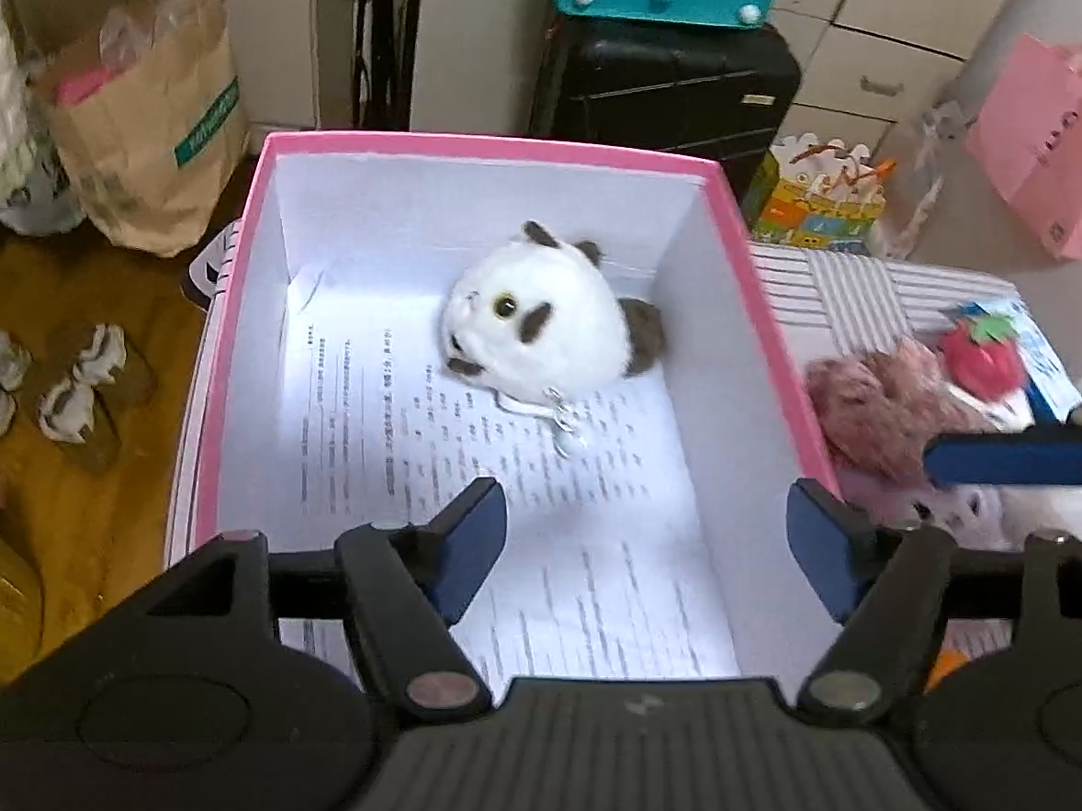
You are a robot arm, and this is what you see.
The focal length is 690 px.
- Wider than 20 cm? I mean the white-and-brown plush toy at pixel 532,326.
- no
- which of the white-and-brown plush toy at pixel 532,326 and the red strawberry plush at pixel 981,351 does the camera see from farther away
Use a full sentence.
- When the white-and-brown plush toy at pixel 532,326 and the red strawberry plush at pixel 981,351 are compared by camera distance, the farther is the red strawberry plush.
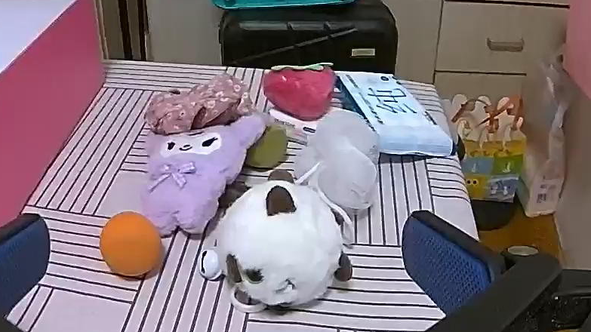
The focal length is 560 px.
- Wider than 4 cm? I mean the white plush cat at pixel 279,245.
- yes
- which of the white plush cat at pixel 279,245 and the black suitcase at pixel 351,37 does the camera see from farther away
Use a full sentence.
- When the white plush cat at pixel 279,245 and the black suitcase at pixel 351,37 are compared by camera distance, the farther is the black suitcase.
